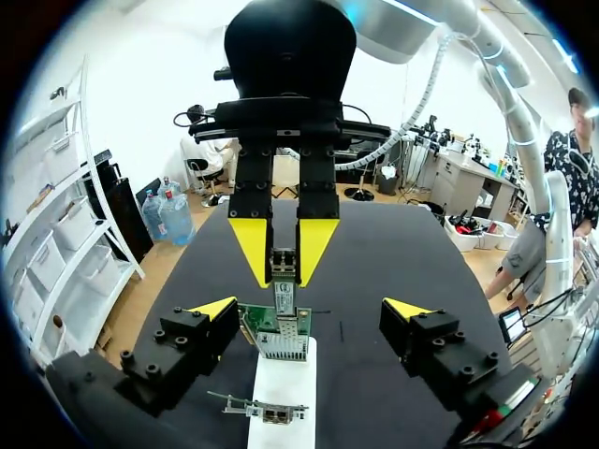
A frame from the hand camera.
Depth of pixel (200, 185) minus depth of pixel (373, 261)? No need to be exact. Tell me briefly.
Depth-wise, pixel (200, 185) exceeds pixel (373, 261) by 75 inches.

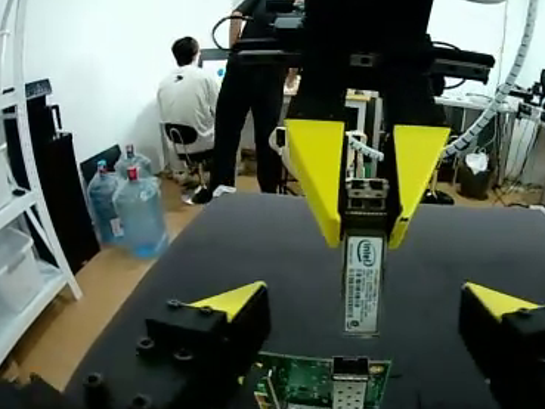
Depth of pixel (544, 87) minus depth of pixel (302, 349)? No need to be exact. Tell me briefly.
Depth-wise, pixel (544, 87) exceeds pixel (302, 349) by 44 inches.

